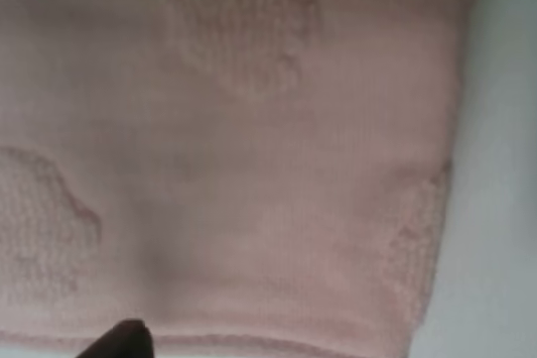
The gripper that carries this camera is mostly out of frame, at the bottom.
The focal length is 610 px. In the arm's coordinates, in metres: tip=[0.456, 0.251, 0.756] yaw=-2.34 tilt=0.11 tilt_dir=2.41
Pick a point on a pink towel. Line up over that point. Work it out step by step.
Pink towel: pixel (227, 117)
Where the gripper would land: (341, 273)
Error right in the picture ≈ -0.024 m
Error up in the picture ≈ 0.038 m
Picture right, in the arm's axes = (cos(yaw), sin(yaw)) = (cos(-2.34), sin(-2.34)) = (-0.696, -0.718)
Picture up, in the arm's axes = (-sin(yaw), cos(yaw)) = (0.718, -0.696)
Move = error right × picture right + error up × picture up = -0.024 × (-0.696, -0.718) + 0.038 × (0.718, -0.696) = (0.044, -0.009) m
New position = tip + move = (0.456, 0.251) + (0.044, -0.009) = (0.500, 0.242) m
Length of the move = √(0.044² + (-0.009)²) = 0.045 m
Lined up before moving (within 0.02 m)? 0.045 ≥ 0.02, so no
